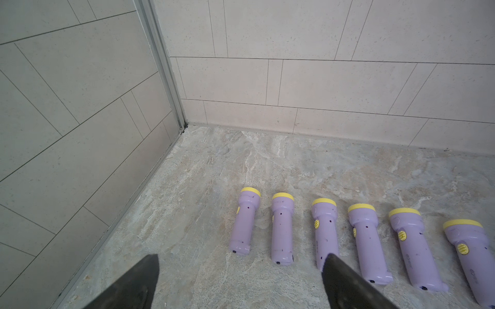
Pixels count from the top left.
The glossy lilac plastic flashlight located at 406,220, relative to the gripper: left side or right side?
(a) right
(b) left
(a) right
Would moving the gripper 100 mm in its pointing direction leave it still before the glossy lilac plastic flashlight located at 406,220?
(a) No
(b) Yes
(b) Yes
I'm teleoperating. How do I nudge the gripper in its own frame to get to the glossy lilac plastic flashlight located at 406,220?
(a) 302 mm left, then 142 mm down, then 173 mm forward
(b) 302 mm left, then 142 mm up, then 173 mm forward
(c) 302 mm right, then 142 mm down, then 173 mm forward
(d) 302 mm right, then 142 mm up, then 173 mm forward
(c) 302 mm right, then 142 mm down, then 173 mm forward
